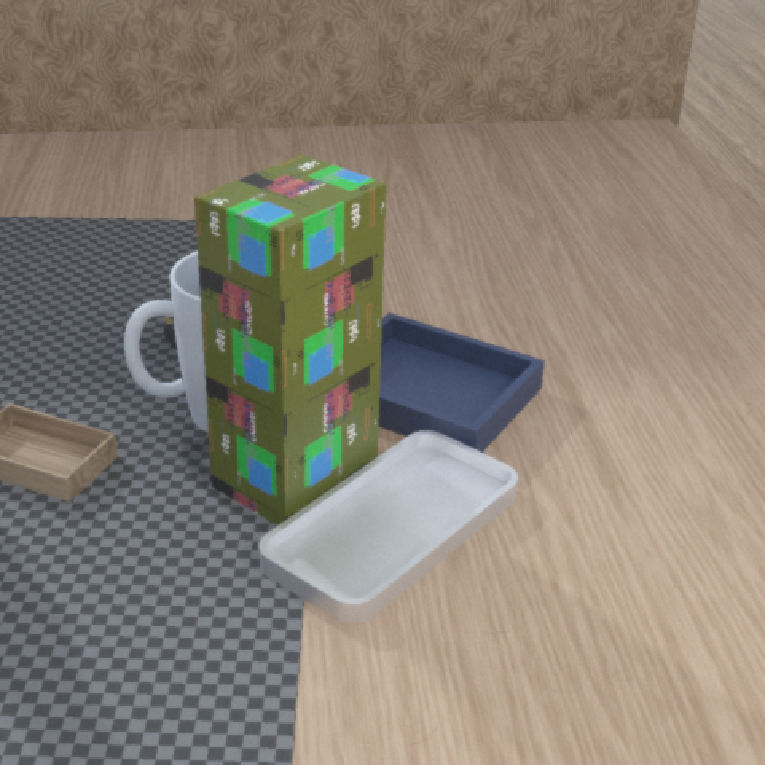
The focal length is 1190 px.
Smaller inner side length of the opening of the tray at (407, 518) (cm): 7.3
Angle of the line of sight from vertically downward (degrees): 58
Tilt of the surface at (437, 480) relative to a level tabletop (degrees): 0
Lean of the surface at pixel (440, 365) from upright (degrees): 90
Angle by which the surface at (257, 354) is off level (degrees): 90
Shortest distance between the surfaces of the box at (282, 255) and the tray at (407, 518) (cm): 0.4
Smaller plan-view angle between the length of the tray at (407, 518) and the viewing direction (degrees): 38
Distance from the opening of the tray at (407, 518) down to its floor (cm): 1.0
